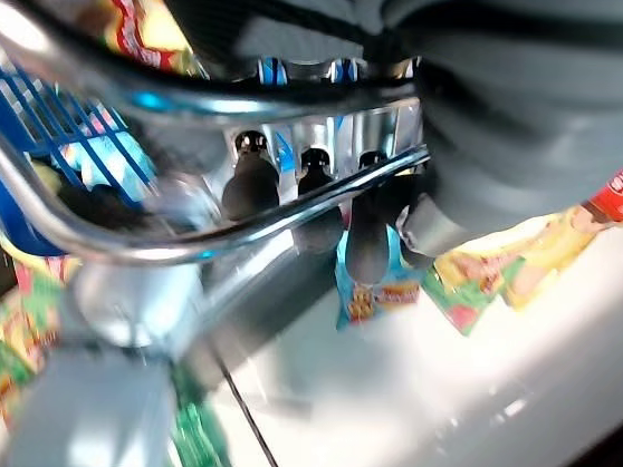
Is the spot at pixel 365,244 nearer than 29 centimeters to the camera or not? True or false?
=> True
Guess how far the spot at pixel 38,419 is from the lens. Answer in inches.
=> 6.1 inches
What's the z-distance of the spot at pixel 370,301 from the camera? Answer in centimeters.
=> 50.0 centimeters
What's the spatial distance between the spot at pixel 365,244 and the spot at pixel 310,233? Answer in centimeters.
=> 2.4 centimeters
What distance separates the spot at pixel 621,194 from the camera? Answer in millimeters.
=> 410 millimeters
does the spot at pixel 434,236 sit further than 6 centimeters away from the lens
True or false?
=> True
